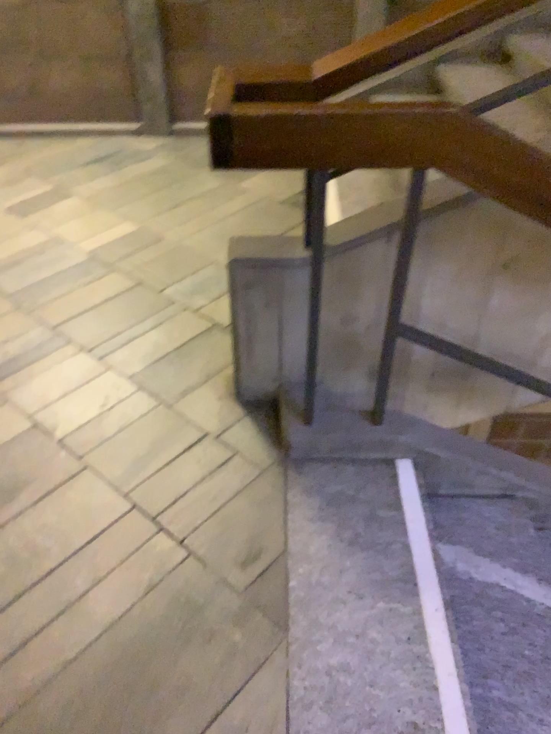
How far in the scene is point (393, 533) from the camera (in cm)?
153

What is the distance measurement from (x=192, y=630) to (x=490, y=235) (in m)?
1.16

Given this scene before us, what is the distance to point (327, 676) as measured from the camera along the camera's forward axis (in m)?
1.26

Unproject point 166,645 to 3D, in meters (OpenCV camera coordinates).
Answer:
(-0.23, 0.61, 1.31)

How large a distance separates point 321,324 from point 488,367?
517 millimetres

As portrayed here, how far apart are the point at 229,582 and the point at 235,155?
3.10ft

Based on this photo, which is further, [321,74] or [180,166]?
[180,166]

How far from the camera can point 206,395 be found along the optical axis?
192 cm

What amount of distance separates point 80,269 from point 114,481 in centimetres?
118

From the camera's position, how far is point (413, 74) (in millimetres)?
3227

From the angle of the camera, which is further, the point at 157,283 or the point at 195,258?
the point at 195,258

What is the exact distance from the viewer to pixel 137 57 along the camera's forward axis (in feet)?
11.1

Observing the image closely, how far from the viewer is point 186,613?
136cm

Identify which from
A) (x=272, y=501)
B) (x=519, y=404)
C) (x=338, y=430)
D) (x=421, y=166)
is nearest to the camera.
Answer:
(x=421, y=166)

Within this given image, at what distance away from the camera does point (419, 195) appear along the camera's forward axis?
154 centimetres

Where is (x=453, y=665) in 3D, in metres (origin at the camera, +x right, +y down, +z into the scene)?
(0.41, 0.70, 1.41)

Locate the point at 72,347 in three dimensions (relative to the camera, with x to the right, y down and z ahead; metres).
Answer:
(-0.70, -0.04, 2.13)

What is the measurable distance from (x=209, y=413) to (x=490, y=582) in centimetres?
91

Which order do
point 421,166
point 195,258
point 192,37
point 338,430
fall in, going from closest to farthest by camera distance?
point 421,166, point 338,430, point 195,258, point 192,37

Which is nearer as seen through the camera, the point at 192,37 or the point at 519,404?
the point at 519,404

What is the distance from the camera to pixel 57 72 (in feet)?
11.4

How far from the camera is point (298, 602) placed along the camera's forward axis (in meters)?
1.39

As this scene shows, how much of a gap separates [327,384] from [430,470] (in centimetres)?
39
